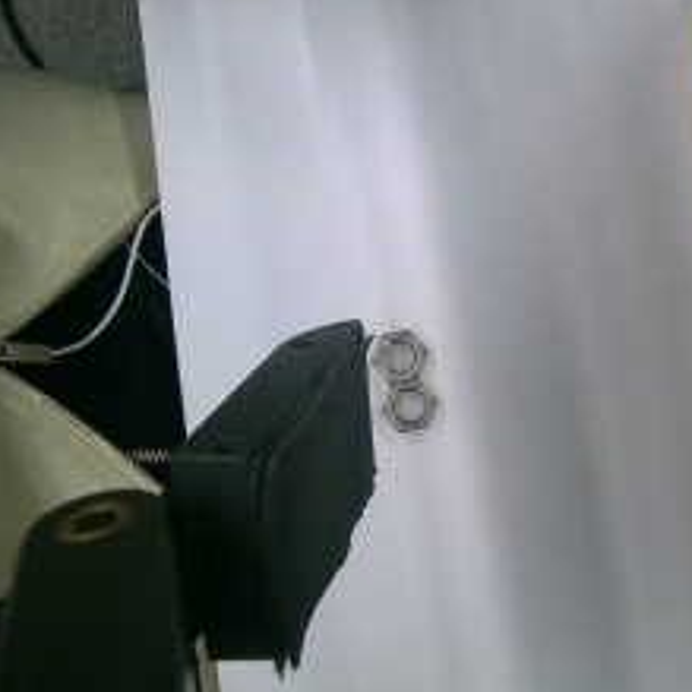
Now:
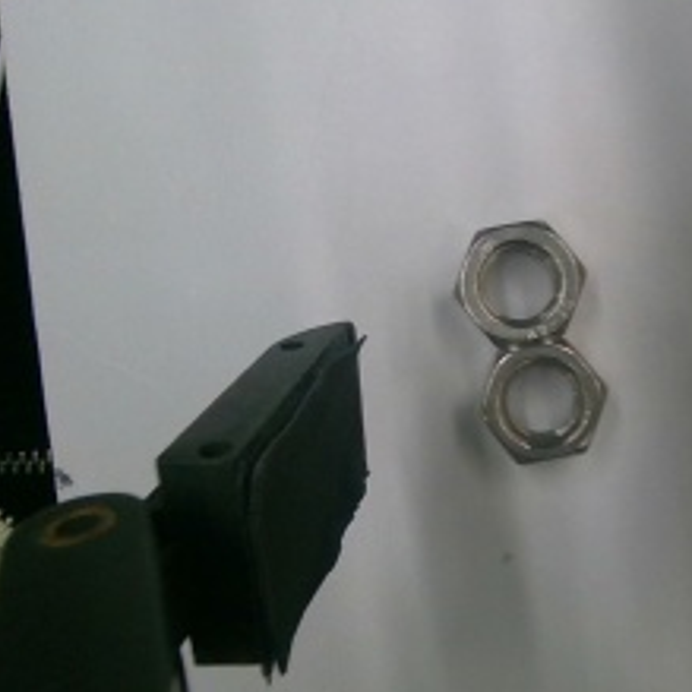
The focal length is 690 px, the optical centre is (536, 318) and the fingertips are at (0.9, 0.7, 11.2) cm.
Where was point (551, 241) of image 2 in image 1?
[413, 339]
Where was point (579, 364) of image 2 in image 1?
[425, 390]
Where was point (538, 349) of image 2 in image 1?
[407, 384]
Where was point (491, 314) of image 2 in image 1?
[387, 369]
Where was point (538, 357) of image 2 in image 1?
[407, 388]
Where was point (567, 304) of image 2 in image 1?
[420, 365]
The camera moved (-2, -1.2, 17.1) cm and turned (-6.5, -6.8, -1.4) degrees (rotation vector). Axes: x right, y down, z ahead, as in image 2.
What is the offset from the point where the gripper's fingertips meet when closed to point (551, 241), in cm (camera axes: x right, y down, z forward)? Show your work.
Same point in image 1: (413, 339)
Lens distortion: small
Corrected for the turn = (413, 339) rotated by (6.5, 6.8, 1.4) degrees = (496, 259)
Disparity in x = 496 − 551 = -55 px
Pixels from centre = 496 − 536 = -40 px
Depth = (focal length × move right − pixels from centre × move ahead) / disparity = (690 × (-2) − (-40) × 17.1) / (-55) = (-1380 − (-684)) / (-55) = -696 / (-55) = 12.7 cm
Right of the camera = (x − centre x) × depth / focal length = (551 − 536) × 12.7 / 690 = 0.3 cm
Down from the camera = (y − centre y) × depth / focal length = (241 − 318) × 12.7 / 690 = -1.4 cm
From the fingertips = (right, down, depth) − fingertips = (0.3, -1.4, 12.7) − (0.9, 0.7, 11.2) = (-0.6, -2.1, 1.5) cm
Between the fingers? no
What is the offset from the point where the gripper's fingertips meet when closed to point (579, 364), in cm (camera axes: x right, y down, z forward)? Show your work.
Same point in image 1: (425, 390)
Lens distortion: small
Corrected for the turn = (425, 390) rotated by (6.5, 6.8, 1.4) degrees = (508, 309)
Disparity in x = 508 − 579 = -71 px
Pixels from centre = 508 − 536 = -28 px
Depth = (focal length × move right − pixels from centre × move ahead) / disparity = (690 × (-2) − (-28) × 17.1) / (-71) = (-1380 − (-478.8)) / (-71) = -901.2 / (-71) = 12.7 cm
Right of the camera = (x − centre x) × depth / focal length = (579 − 536) × 12.7 / 690 = 0.8 cm
Down from the camera = (y − centre y) × depth / focal length = (364 − 318) × 12.7 / 690 = 0.8 cm
From the fingertips = (right, down, depth) − fingertips = (0.8, 0.8, 12.7) − (0.9, 0.7, 11.2) = (-0.1, 0.1, 1.5) cm
Between the fingers? maybe
